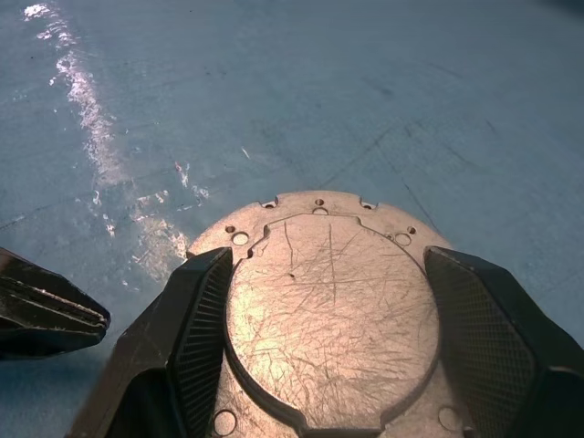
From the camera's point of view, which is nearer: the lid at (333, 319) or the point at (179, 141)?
The lid at (333, 319).
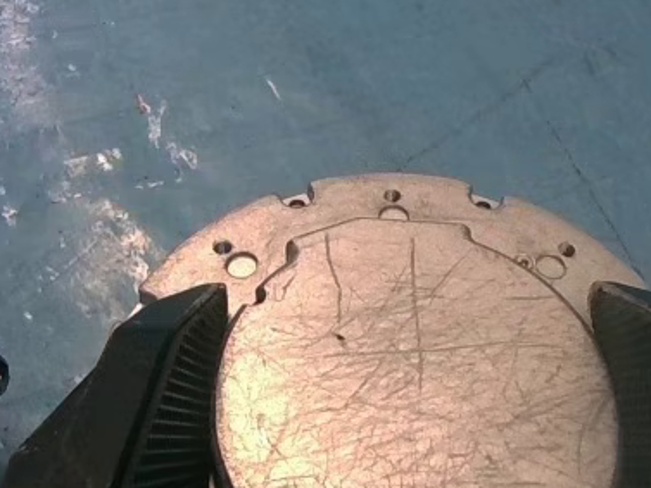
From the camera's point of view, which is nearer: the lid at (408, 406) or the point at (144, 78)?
The lid at (408, 406).
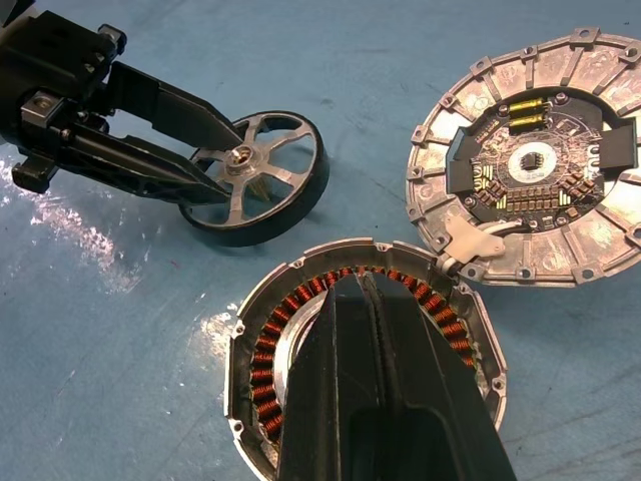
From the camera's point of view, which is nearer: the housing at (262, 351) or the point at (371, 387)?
The point at (371, 387).
